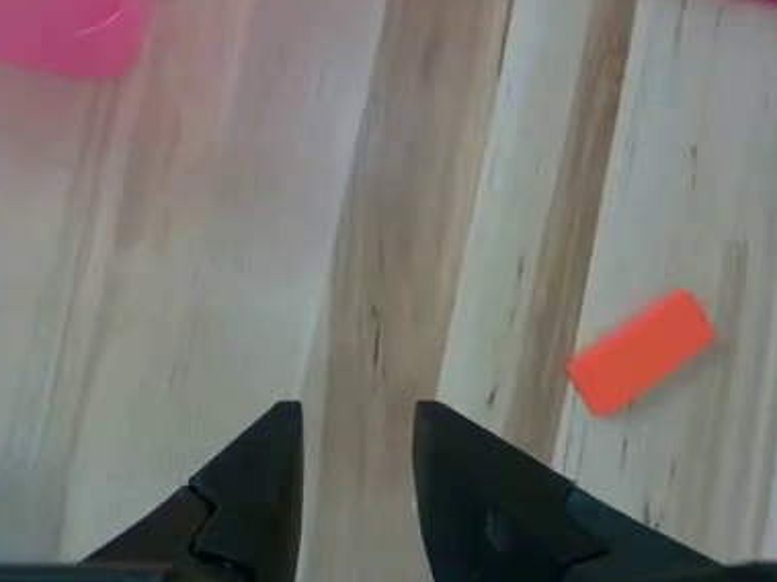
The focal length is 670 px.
- Jaw opening for the red-orange eraser?
- Close to 2.4 cm.
- How long is the red-orange eraser in reality?
- I make the red-orange eraser about 5.4 cm.
